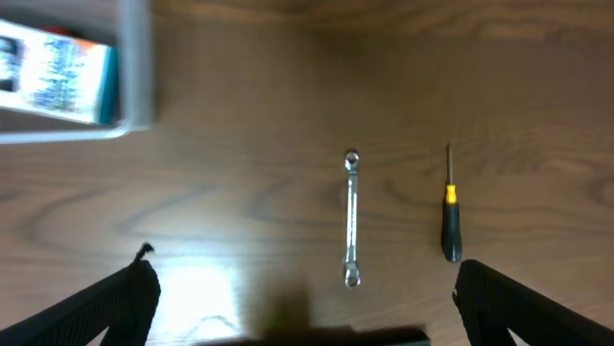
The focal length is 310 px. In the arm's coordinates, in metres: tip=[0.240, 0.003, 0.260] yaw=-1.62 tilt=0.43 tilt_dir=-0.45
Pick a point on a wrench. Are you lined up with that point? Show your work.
Wrench: at (352, 273)
Spot straight below the gripper: (263, 193)
Gap right in the image ~ 0.111 m
Gap up in the image ~ -0.103 m
Image right, in the arm's axes = (cos(yaw), sin(yaw)) = (cos(-1.62), sin(-1.62)) = (-0.049, -0.999)
Image up, in the arm's axes = (-sin(yaw), cos(yaw)) = (0.999, -0.049)
Move = gap right * image right + gap up * image up = 0.111 * (-0.049, -0.999) + (-0.103) * (0.999, -0.049) = (-0.108, -0.106) m
New position = tip + move = (0.240, 0.003) + (-0.108, -0.106) = (0.132, -0.103) m
Length of the move = sqrt((-0.108)**2 + (-0.106)**2) = 0.151 m
Lined up (within 0.02 m)? 0.151 >= 0.02, so no
